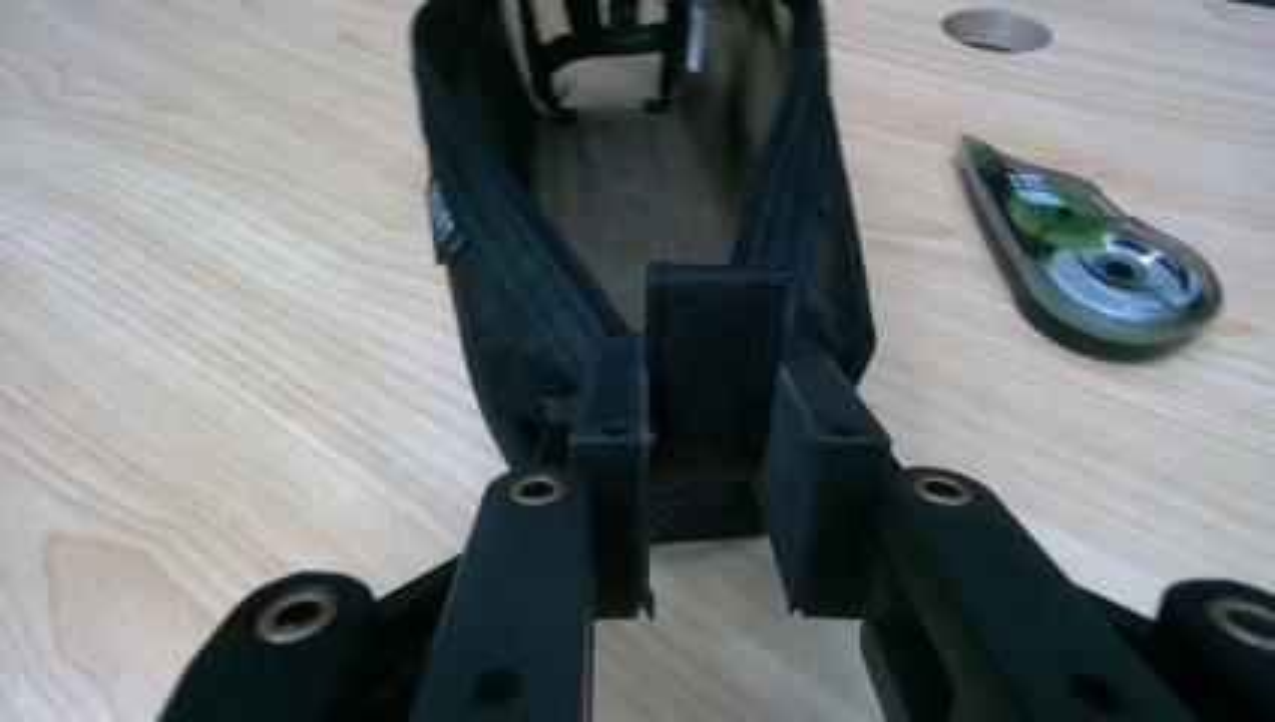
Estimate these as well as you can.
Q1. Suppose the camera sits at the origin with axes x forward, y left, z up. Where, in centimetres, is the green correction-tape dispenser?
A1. [17.7, -13.1, 1.8]

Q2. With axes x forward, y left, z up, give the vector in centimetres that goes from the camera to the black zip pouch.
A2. [23.6, -0.1, 6.0]

